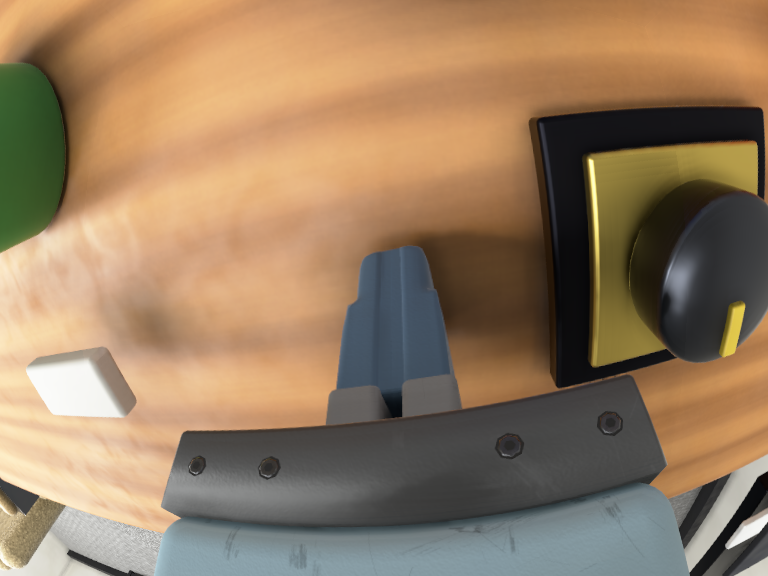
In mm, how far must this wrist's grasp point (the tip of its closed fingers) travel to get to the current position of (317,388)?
61

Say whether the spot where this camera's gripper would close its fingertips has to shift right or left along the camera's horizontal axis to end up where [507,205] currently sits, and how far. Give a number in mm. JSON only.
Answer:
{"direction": "right", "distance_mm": 34}

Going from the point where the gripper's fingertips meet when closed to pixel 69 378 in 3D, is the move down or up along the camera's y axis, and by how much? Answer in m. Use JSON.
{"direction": "down", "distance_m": 0.034}

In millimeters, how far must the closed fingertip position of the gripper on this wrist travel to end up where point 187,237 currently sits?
85

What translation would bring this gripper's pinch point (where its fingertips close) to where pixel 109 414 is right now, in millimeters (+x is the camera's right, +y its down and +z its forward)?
(-114, 48, -13)

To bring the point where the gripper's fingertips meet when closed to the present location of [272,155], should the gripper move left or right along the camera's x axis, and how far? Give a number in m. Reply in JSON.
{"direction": "left", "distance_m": 0.044}

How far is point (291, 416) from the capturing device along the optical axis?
0.17 meters

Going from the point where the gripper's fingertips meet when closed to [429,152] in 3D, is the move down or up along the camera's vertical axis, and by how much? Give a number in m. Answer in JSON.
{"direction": "up", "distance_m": 0.044}

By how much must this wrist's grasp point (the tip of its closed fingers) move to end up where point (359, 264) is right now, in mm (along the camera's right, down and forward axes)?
(-15, -10, 3)

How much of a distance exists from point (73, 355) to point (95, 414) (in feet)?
0.09

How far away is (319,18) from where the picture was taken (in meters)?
0.10

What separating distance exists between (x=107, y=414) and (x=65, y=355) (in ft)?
0.10

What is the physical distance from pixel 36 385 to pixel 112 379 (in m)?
0.06

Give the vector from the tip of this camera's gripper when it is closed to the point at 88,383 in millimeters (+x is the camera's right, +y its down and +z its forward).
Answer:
(-118, 35, -18)

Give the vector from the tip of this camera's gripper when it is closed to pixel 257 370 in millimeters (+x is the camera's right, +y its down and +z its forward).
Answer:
(-62, 34, 27)

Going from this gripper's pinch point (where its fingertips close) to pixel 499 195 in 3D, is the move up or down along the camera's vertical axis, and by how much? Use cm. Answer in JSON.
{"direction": "up", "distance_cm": 3.2}

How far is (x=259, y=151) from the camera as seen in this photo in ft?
0.39

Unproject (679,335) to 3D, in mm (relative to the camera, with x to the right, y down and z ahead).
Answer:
(84, 14, 87)

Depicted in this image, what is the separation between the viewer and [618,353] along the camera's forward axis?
121 millimetres

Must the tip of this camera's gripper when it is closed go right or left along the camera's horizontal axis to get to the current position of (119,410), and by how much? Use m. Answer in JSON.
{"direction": "left", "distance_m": 0.107}
